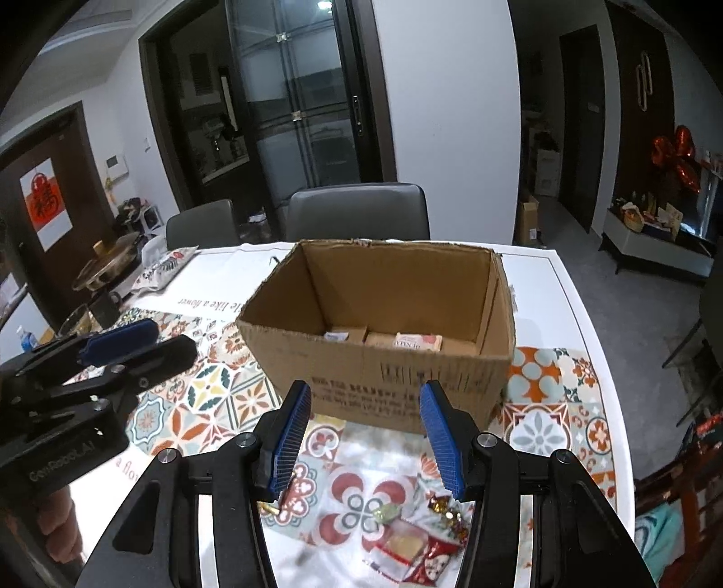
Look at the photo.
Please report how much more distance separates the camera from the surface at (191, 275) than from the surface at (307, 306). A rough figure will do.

By about 0.30 m.

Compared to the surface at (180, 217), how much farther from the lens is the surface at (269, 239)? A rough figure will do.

Something like 1.49 m.

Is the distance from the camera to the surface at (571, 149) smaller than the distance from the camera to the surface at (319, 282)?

No.

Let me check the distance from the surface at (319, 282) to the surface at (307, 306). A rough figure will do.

That's roughly 0.04 m.

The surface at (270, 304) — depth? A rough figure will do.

0.28 m from the camera.

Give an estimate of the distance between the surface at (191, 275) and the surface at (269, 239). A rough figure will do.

I get 1.79 m.

